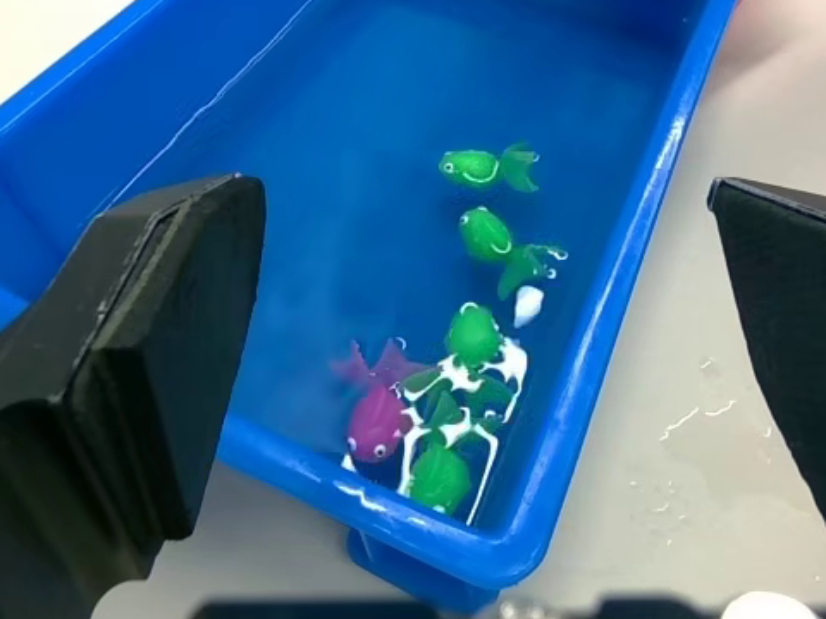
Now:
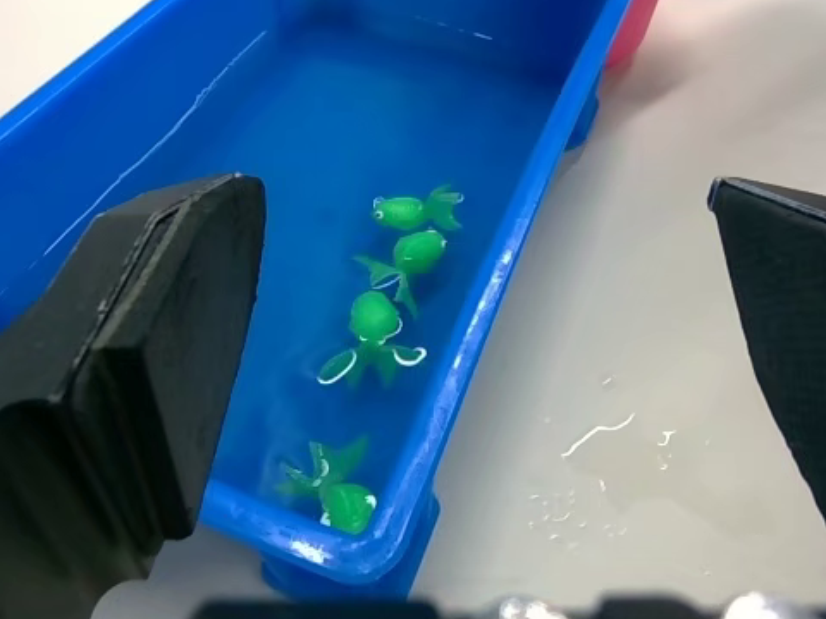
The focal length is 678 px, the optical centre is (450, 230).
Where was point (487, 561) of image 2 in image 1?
[582, 549]
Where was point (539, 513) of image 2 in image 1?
[636, 501]
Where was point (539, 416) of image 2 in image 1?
[637, 399]
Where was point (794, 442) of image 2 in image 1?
on the gripper
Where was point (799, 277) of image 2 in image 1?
on the gripper
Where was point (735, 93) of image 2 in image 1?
out of view
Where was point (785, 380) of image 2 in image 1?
on the gripper
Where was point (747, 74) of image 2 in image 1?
out of view
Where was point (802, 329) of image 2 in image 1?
on the gripper
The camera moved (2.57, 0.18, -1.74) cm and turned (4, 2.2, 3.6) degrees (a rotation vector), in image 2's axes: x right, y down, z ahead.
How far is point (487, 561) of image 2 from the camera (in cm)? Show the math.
Match in image 1: (582, 549)
Lens distortion: small
With the camera's turn undone = (582, 549) rotated by (-4, -2.2, -3.6) degrees = (581, 598)
Shift in x = 581 - 487 = 94 px
Pixels from centre = 581 - 450 = 131 px
Depth = (focal length × move right - pixels from centre × move ahead) / shift = (678 × 2.57 - 131 × (-1.74)) / 94 = (1742.46 - (-227.94)) / 94 = 1970.4 / 94 = 21.0 cm
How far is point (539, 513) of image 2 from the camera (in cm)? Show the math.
Match in image 1: (636, 501)
Lens distortion: small
With the camera's turn undone = (636, 501) rotated by (-4, -2.2, -3.6) degrees = (632, 543)
Shift in x = 632 - 539 = 93 px
Pixels from centre = 632 - 450 = 182 px
Depth = (focal length × move right - pixels from centre × move ahead) / shift = (678 × 2.57 - 182 × (-1.74)) / 93 = (1742.46 - (-316.68)) / 93 = 2059.14 / 93 = 22.1 cm
